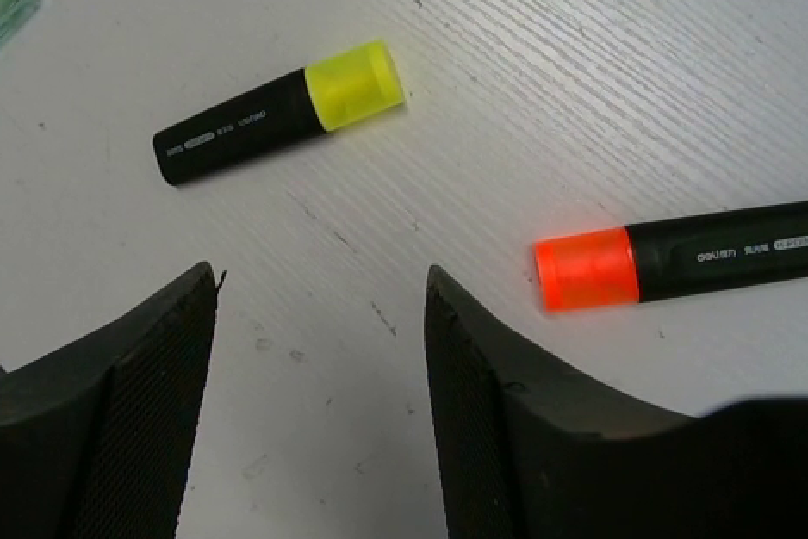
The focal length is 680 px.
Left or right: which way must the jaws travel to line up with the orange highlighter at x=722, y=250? right
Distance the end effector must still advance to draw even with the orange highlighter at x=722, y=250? 4.9 cm
